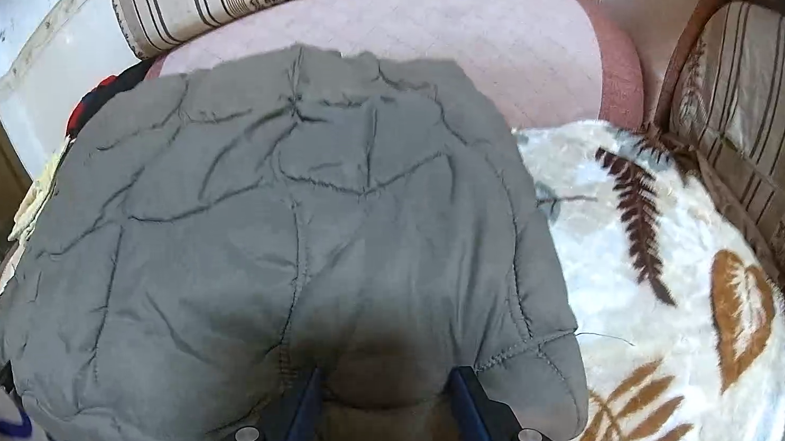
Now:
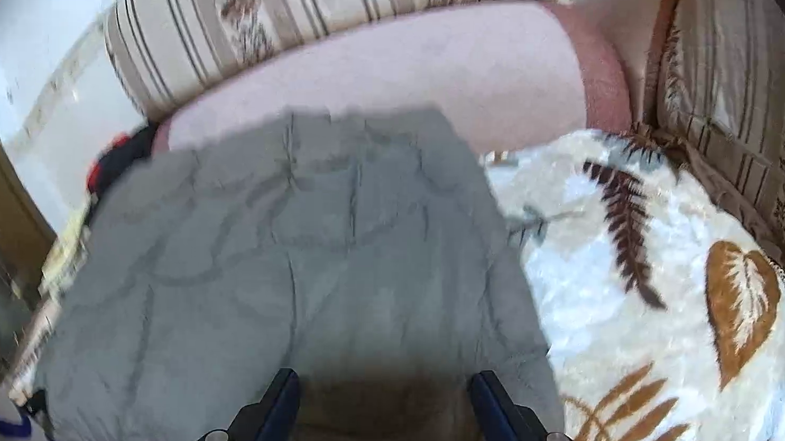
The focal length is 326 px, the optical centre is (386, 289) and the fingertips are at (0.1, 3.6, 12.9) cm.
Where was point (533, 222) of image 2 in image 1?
[546, 200]
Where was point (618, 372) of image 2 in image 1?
[630, 363]
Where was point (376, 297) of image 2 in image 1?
[396, 251]
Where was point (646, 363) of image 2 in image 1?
[655, 358]
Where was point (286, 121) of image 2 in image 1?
[293, 54]
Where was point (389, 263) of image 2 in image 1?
[409, 215]
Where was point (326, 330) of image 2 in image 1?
[333, 286]
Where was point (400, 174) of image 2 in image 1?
[421, 120]
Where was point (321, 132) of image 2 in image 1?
[331, 69]
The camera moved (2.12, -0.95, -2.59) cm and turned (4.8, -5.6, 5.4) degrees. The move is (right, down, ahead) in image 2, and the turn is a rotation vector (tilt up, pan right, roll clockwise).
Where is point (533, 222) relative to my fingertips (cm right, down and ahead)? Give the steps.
In image 1: (546, 200)
Lens distortion: too large to triangulate
Depth ≈ 26.1 cm
Right of the camera ≈ 13.0 cm
Down from the camera ≈ -5.9 cm
Offset = (right, down, depth) − fingertips = (13.0, -5.9, 26.1) − (0.1, 3.6, 12.9) = (12.9, -9.5, 13.2) cm
If I closed now, would that point be between the fingertips? no
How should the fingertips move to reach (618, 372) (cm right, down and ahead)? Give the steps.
In image 1: (630, 363)
Lens distortion: too large to triangulate
Depth ≈ 15.8 cm
Right of the camera ≈ 14.3 cm
Down from the camera ≈ 5.1 cm
Offset = (right, down, depth) − fingertips = (14.3, 5.1, 15.8) − (0.1, 3.6, 12.9) = (14.2, 1.5, 2.9) cm
If I closed now, would that point be between the fingertips? no
